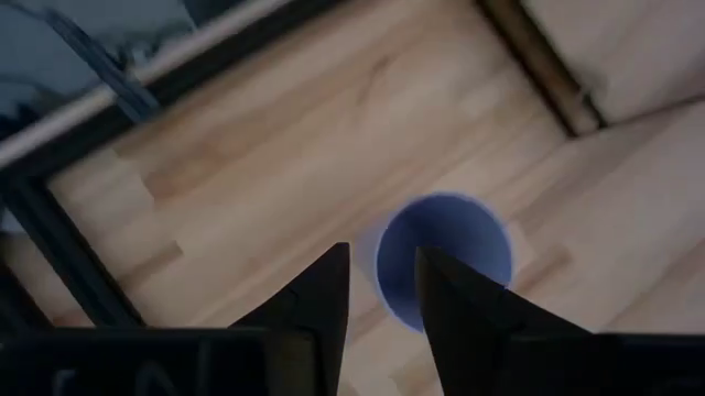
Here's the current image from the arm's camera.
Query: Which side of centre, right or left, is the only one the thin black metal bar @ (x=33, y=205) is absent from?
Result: right
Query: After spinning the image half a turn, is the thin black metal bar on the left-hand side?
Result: no
